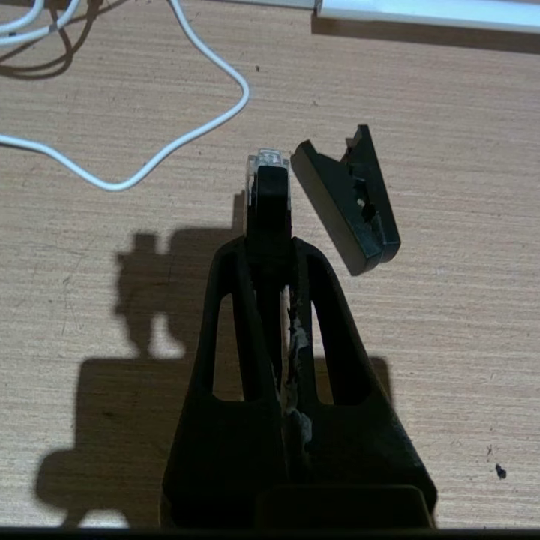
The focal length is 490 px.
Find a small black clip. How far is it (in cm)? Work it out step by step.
Pixel: (346, 201)
Edge pixels: (334, 159), (366, 271)
Size in the image = sqrt((366 - 334)^2 + (271 - 159)^2) = 116 px
True size: about 4.5 cm
Distance from the camera = focal length * true size / size in the image = 490 * 4.5 / 116 = 19.0 cm
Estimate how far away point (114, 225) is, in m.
0.194
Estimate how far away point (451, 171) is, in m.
0.215
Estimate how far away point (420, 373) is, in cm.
18.6
